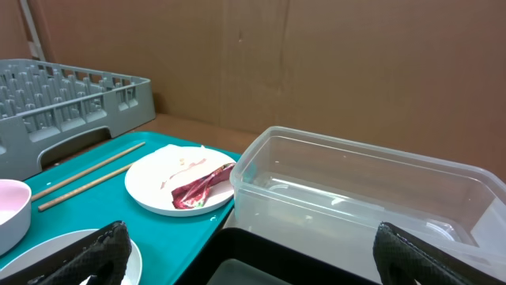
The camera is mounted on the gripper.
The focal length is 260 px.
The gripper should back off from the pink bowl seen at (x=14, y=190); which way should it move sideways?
right
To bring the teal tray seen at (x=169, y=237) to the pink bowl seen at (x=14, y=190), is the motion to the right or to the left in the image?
left
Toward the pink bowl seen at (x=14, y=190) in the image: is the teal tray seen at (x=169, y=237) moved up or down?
up
